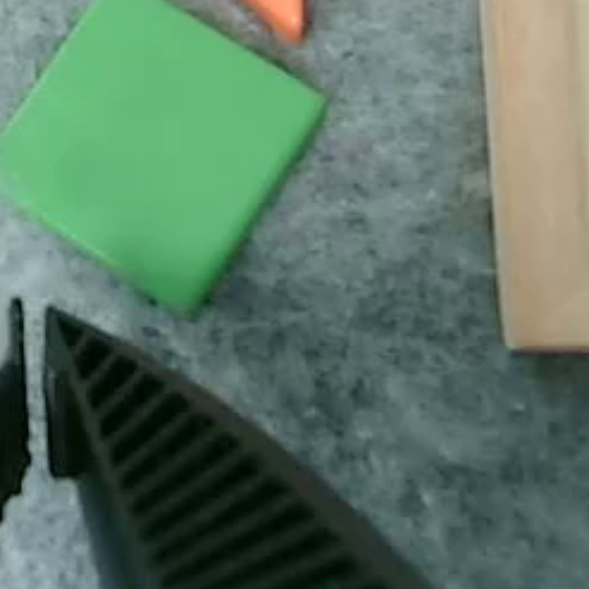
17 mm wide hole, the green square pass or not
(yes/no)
no
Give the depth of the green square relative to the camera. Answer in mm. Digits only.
147
